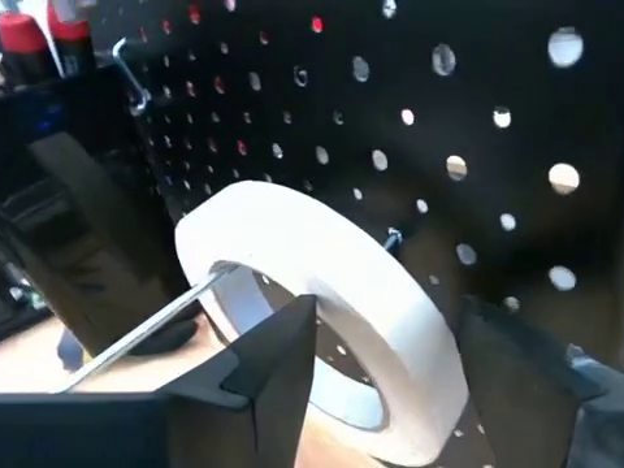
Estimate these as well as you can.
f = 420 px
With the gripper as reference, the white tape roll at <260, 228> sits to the left.
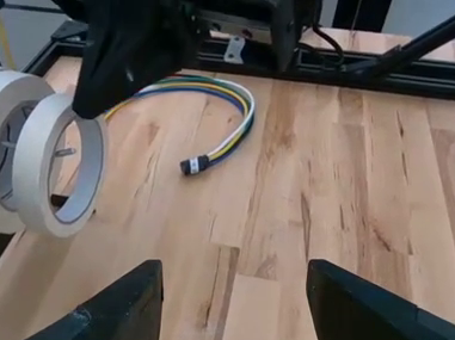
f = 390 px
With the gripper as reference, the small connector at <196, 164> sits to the left.
